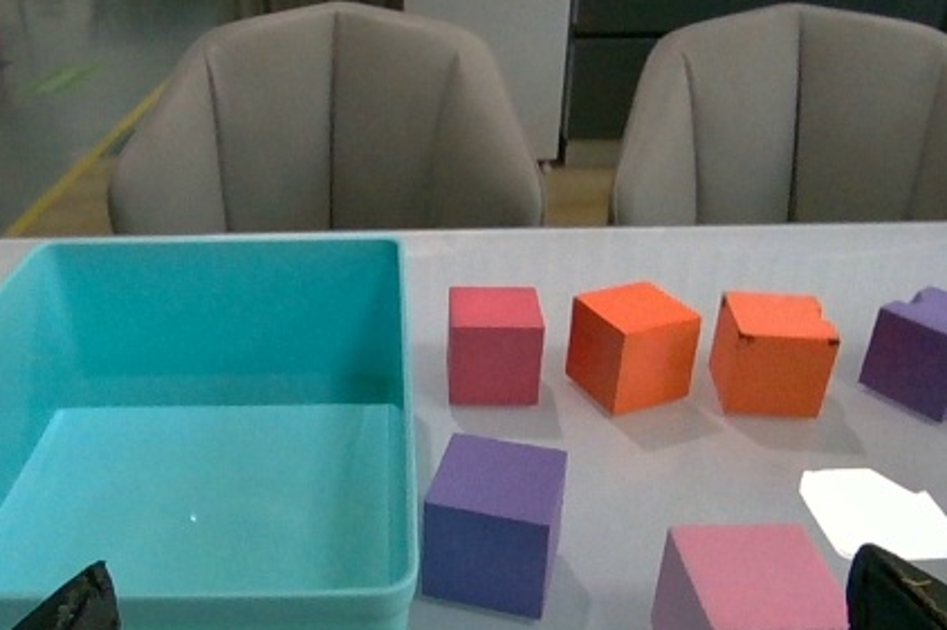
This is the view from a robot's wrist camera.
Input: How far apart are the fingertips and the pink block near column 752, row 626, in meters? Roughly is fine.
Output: 0.29 meters
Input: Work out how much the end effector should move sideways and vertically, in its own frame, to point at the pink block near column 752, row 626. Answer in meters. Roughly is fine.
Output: right: 0.14 meters / down: 0.19 meters
